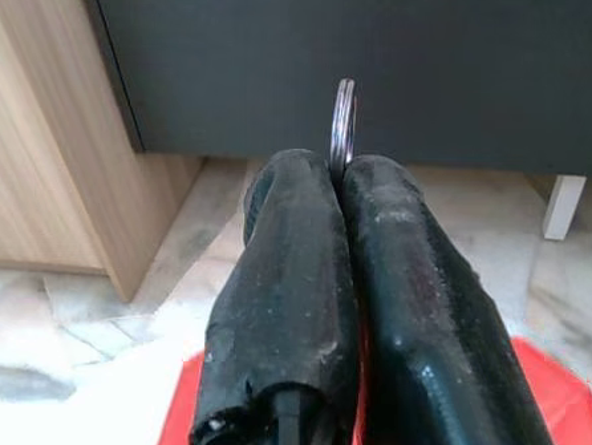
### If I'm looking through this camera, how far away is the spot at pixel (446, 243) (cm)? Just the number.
6.7

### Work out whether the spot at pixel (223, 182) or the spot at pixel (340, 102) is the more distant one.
spot at pixel (223, 182)

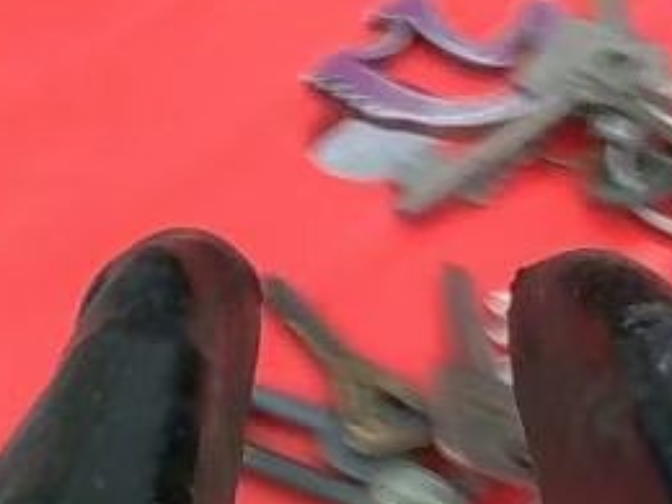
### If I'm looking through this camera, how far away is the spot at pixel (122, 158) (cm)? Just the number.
23.3

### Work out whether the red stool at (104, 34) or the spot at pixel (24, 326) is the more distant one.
red stool at (104, 34)

